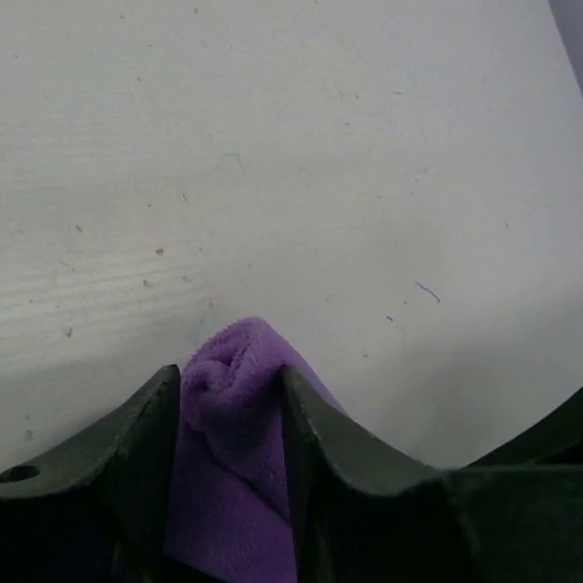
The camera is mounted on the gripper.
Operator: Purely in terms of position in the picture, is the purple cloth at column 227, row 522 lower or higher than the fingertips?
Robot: Lower
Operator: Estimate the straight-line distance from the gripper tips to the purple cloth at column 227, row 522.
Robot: Approx. 2.3 inches
